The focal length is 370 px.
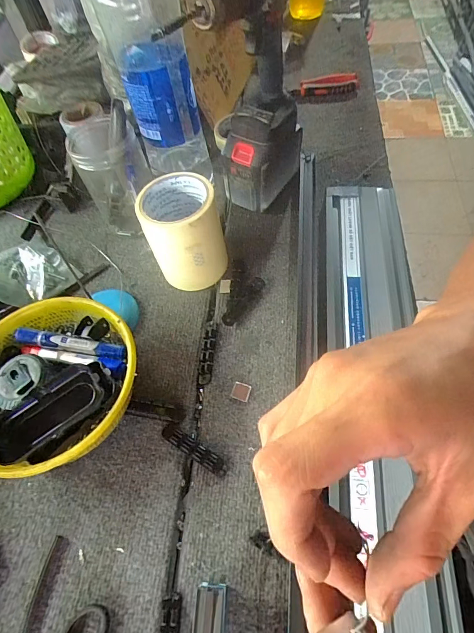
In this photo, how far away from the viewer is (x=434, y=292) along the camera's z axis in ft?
5.605

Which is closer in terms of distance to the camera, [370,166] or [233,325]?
[233,325]

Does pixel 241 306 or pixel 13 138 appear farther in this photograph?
pixel 13 138

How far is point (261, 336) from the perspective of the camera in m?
0.456

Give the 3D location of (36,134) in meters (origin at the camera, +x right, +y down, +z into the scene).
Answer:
(-0.347, -0.314, 0.636)

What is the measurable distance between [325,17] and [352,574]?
3.450ft

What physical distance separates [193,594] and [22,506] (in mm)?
194

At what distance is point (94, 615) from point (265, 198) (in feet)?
1.664

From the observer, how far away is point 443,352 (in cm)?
14.7

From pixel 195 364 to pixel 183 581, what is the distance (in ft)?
0.696

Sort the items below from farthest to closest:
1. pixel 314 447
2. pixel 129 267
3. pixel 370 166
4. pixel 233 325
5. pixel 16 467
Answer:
pixel 370 166, pixel 129 267, pixel 233 325, pixel 16 467, pixel 314 447

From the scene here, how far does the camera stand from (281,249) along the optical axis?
0.523 metres

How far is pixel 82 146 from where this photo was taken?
539mm

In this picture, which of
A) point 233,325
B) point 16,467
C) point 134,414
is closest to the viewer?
point 16,467

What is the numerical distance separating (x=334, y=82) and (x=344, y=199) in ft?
1.088

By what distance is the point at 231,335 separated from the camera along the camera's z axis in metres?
0.457

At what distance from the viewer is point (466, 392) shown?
0.134m

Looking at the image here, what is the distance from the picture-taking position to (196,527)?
0.355 metres

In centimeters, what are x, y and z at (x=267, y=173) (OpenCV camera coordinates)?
(4.2, -19.6, 50.5)

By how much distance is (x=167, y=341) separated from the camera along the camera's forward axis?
1.515 ft

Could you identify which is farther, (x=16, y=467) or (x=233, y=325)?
(x=233, y=325)

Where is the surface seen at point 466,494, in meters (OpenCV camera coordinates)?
(0.087, 0.068, 0.139)

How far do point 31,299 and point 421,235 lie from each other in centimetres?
186.8
